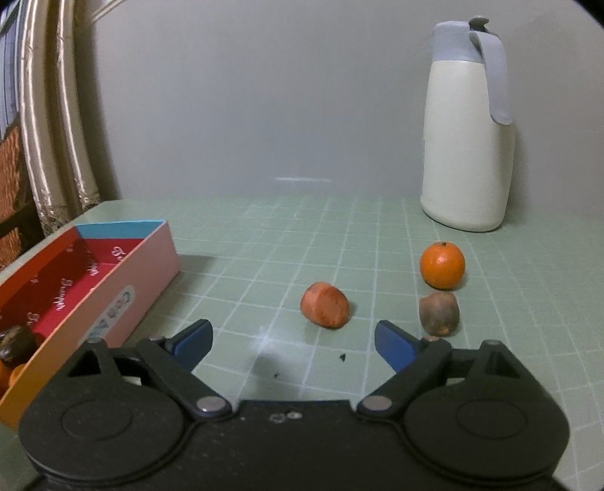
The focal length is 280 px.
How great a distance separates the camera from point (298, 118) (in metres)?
0.429

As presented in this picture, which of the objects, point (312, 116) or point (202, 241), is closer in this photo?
point (202, 241)

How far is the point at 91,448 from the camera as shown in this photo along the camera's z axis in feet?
0.109

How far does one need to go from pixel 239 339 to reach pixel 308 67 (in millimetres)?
413

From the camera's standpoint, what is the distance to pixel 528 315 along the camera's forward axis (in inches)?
6.86

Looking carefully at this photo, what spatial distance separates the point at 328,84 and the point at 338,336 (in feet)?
1.259

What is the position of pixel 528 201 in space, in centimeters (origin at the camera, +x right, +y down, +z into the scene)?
(40.6, -9.6, 35.4)

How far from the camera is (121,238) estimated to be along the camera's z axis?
10.97 inches

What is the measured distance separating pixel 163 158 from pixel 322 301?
1.741 feet

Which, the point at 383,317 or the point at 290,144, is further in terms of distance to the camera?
the point at 290,144

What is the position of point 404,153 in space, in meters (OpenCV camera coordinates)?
(0.175, -0.164, 0.404)

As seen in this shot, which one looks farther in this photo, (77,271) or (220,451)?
(77,271)

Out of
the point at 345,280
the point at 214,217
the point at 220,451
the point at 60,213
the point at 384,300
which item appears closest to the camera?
the point at 220,451

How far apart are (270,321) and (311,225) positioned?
0.169 m

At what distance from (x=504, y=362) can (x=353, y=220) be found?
0.977 feet

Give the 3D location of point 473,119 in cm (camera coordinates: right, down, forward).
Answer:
(19.4, -15.0, 23.4)

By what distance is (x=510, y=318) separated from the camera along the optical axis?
0.580 ft

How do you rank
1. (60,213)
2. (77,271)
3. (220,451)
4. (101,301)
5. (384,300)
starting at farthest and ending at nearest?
(60,213), (77,271), (384,300), (101,301), (220,451)

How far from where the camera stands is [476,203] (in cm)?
28.0

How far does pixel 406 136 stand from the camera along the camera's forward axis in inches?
15.29

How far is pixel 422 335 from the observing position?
0.596 feet

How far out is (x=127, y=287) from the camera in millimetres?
198

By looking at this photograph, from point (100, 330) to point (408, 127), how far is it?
46.3 cm
